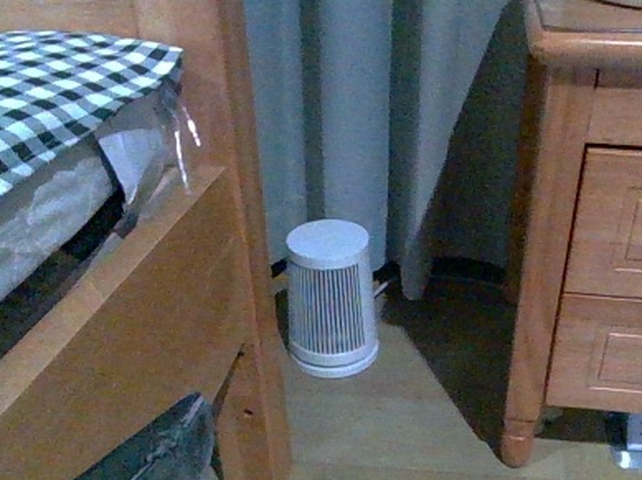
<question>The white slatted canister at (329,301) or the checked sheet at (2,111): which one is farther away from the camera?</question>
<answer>white slatted canister</answer>
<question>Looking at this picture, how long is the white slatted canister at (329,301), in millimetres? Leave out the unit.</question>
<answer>221</answer>
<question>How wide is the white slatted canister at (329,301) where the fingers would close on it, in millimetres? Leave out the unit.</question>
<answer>117</answer>
